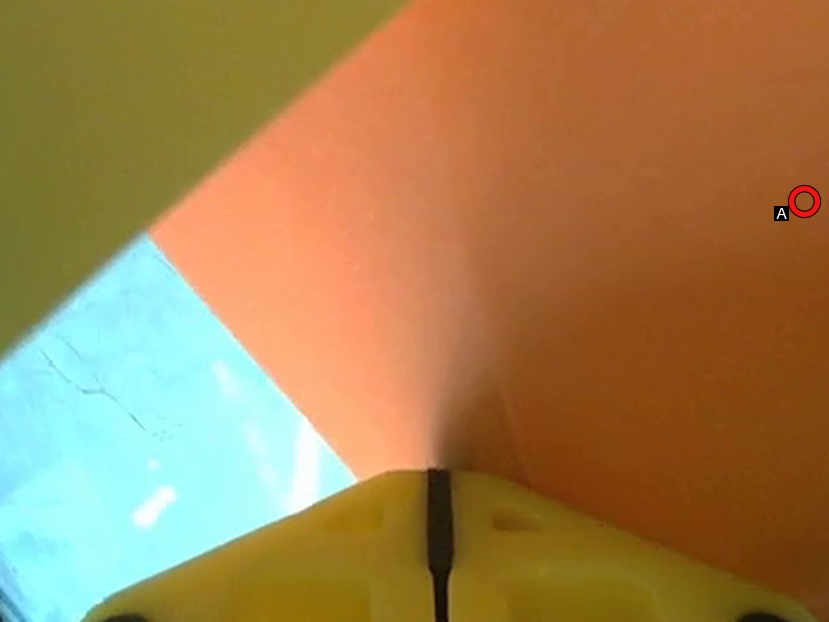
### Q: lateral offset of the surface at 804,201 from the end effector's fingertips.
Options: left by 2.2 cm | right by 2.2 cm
right by 2.2 cm

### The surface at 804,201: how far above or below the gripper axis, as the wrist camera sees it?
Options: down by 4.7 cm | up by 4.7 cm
up by 4.7 cm

